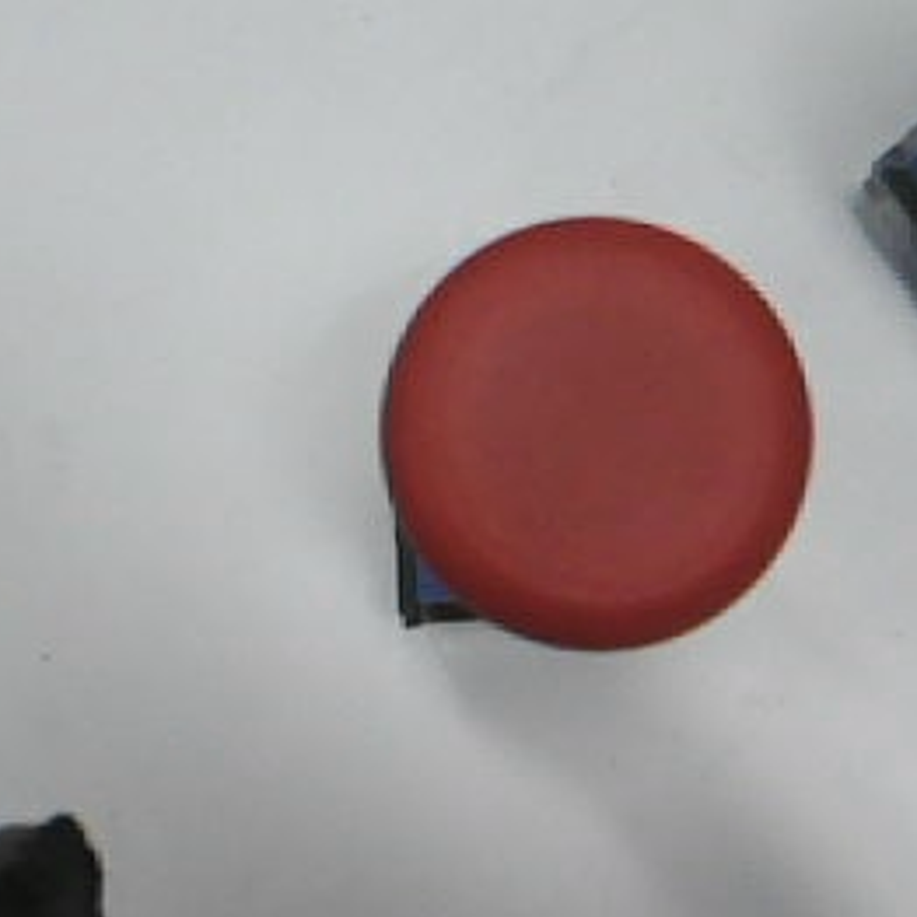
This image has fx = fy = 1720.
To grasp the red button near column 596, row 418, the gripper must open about 0.04 meters.
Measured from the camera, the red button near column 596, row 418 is 0.15 meters away.
